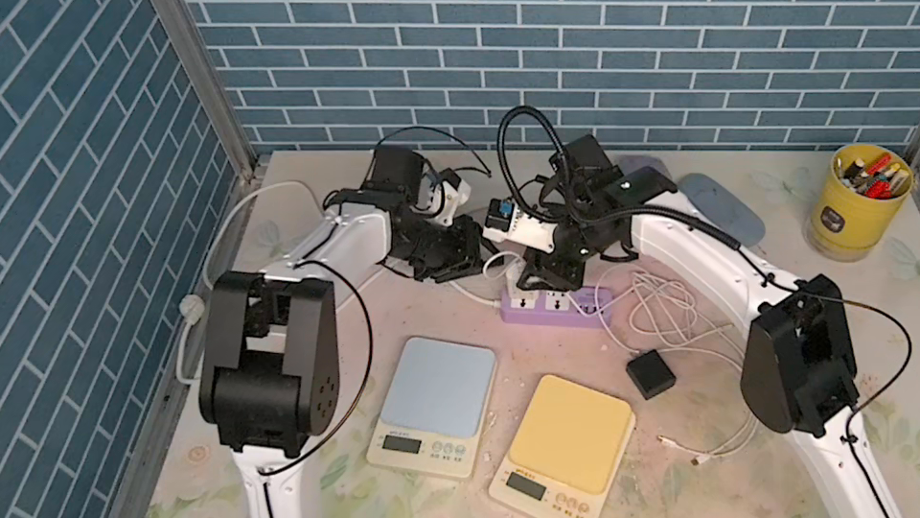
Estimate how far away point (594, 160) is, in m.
0.820
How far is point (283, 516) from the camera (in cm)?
59.3
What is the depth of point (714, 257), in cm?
67.3
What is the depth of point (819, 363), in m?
0.655
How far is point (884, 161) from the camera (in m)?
1.039
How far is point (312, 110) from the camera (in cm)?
119.3
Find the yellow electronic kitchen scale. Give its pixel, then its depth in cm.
(557, 470), 86.2 cm
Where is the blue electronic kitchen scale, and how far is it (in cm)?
(434, 407), 90.8 cm
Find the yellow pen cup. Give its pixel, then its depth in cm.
(862, 195), 99.0 cm
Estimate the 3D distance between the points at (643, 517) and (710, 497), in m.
0.089
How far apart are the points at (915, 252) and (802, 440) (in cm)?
59.3
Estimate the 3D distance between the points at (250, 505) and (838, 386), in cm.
52.5
